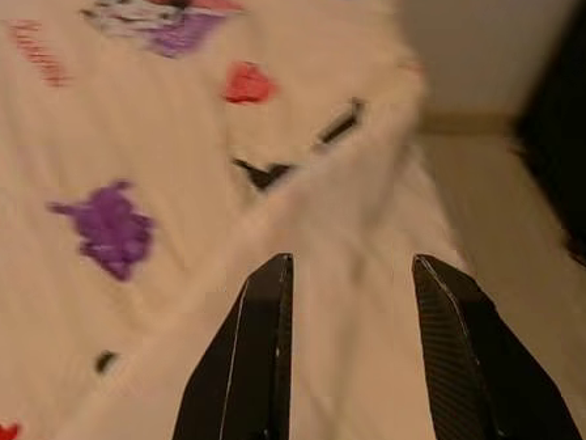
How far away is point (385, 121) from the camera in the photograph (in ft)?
1.951

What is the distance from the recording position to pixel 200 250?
512mm

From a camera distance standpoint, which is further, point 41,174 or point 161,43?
point 161,43

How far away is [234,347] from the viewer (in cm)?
8.1

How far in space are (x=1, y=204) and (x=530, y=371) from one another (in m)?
0.541

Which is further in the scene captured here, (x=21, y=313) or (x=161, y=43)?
(x=161, y=43)

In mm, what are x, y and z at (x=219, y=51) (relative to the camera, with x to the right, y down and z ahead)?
(-101, -230, 730)

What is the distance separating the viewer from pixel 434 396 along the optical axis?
93mm

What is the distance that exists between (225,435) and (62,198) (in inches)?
20.40

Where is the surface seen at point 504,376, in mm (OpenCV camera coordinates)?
(29, 22, 75)

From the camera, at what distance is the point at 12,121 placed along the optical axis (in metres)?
0.586

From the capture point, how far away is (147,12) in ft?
2.535

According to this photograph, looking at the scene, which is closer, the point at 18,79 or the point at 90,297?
the point at 90,297

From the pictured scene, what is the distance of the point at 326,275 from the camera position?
1.548 feet

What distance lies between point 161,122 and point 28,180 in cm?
15.9

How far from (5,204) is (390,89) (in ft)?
1.509

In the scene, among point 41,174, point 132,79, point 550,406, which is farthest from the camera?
point 132,79

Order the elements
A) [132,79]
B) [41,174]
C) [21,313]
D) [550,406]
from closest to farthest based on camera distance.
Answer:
[550,406] < [21,313] < [41,174] < [132,79]

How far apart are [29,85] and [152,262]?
0.958 ft

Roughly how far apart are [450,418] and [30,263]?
0.474 meters

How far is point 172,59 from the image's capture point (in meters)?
0.710

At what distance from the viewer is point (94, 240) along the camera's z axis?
0.506 metres

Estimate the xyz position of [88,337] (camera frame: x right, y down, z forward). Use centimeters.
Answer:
(-16.7, 9.5, 44.5)
